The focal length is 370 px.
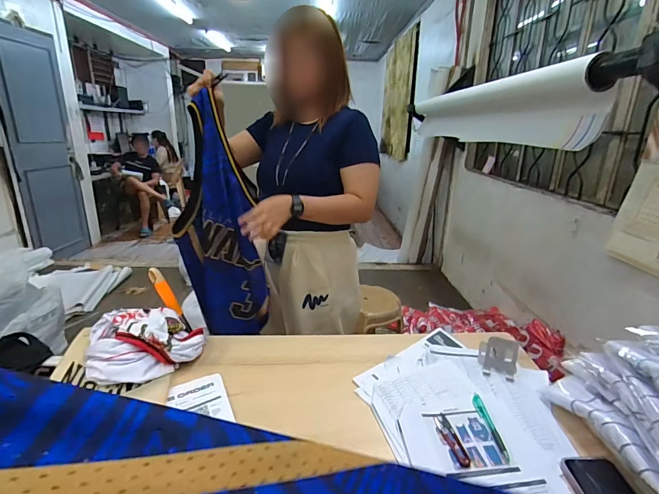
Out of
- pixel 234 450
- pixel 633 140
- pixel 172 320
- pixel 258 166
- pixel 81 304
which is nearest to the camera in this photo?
pixel 234 450

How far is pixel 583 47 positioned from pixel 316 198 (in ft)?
5.388

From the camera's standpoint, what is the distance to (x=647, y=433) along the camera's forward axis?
0.521 m

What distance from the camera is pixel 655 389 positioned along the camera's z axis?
0.532 meters

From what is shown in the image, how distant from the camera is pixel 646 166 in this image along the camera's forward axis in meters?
1.255

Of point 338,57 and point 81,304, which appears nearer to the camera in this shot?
point 338,57

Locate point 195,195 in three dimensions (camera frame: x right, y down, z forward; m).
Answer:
(-0.313, -0.120, 0.857)

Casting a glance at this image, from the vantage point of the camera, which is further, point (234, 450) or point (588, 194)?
point (588, 194)

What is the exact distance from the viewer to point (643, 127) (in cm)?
130.0

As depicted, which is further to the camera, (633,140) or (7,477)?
(633,140)

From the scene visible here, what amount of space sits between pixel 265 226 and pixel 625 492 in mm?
783

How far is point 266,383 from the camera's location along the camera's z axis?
73.1 centimetres

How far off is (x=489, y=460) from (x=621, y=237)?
1.116m

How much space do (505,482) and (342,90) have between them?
0.939 meters

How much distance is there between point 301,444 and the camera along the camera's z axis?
0.686 feet

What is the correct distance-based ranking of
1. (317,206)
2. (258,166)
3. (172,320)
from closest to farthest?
(172,320) → (317,206) → (258,166)

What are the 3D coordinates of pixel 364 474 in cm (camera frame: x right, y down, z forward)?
(2.0, 13.1, 21.0)

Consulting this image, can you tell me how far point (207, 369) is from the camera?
766mm

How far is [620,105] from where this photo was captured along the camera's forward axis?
1432 millimetres

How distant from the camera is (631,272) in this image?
1265 millimetres

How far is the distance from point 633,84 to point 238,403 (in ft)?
5.643

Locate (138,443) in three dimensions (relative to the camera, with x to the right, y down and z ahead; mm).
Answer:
(-92, 95, 176)

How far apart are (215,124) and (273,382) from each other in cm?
57.8
